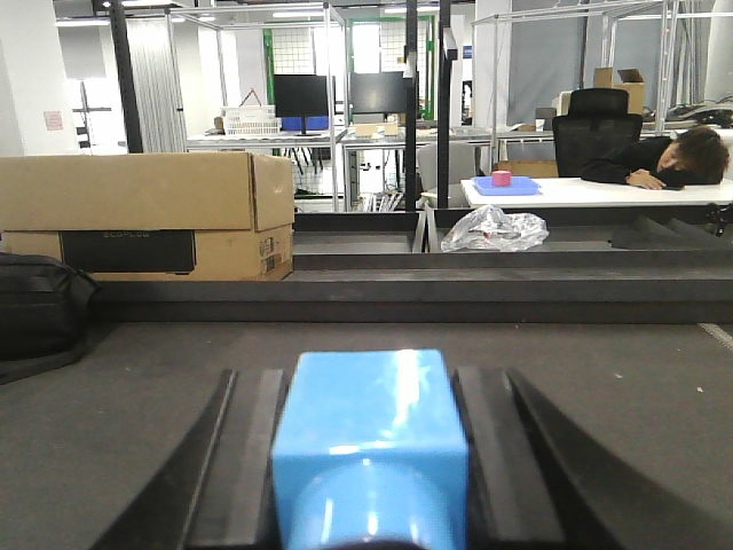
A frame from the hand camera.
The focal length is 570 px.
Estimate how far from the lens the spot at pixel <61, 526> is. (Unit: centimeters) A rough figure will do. Approximately 54 centimeters.
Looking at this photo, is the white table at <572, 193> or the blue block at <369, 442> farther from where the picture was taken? The white table.
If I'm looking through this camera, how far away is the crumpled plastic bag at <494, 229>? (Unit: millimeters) Approximately 1591 millimeters.
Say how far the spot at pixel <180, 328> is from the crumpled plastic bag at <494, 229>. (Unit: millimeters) Approximately 944 millimeters.
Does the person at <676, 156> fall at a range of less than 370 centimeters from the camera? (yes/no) Yes.
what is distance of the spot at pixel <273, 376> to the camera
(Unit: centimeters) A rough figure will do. Approximately 11 centimeters.
